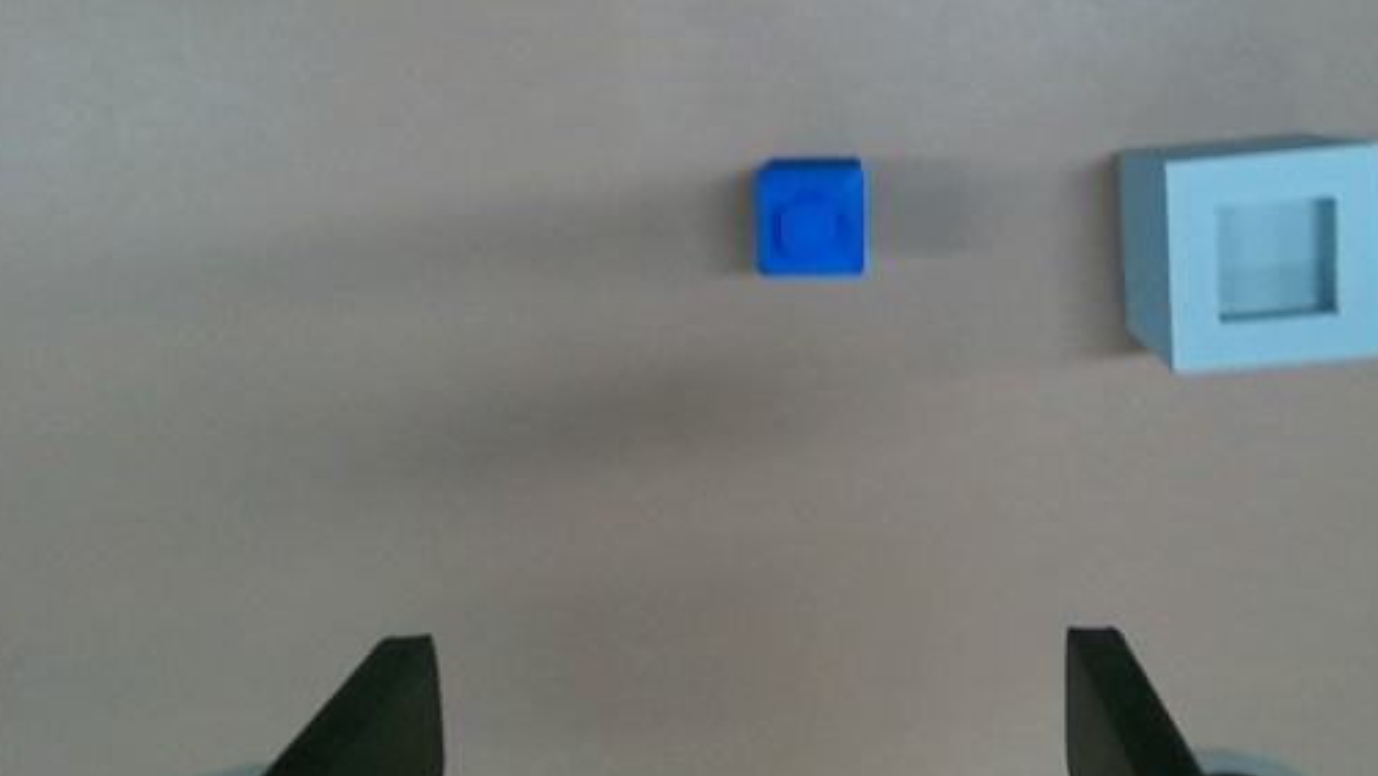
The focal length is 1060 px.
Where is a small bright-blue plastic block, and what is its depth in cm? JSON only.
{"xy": [807, 196], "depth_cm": 44.9}
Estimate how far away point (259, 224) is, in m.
0.527
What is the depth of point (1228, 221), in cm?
44.7
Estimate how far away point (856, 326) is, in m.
0.531
